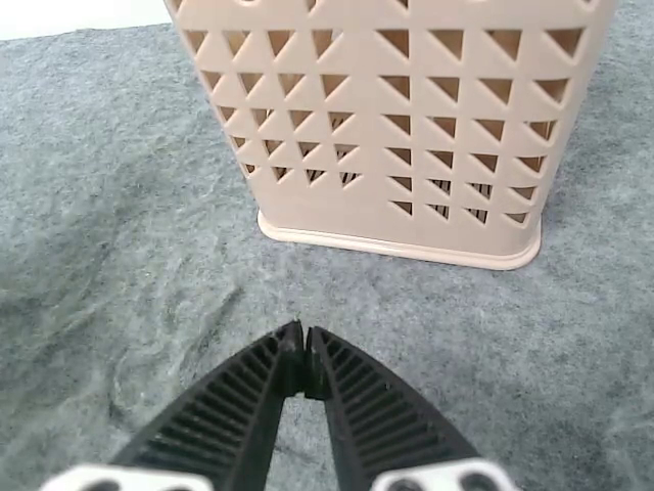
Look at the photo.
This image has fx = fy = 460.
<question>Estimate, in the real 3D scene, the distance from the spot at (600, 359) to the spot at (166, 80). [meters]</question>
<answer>Looks like 0.315 metres.</answer>
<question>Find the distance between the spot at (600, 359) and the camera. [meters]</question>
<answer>Depth: 0.180 metres.</answer>
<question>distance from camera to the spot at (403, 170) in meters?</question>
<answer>0.180 metres.</answer>
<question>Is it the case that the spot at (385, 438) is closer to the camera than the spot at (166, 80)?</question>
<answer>Yes.</answer>
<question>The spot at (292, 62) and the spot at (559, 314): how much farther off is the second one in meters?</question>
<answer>Roughly 0.041 metres farther from the camera.</answer>
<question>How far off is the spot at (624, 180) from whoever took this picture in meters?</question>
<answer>The camera is 0.230 metres from the spot at (624, 180).</answer>
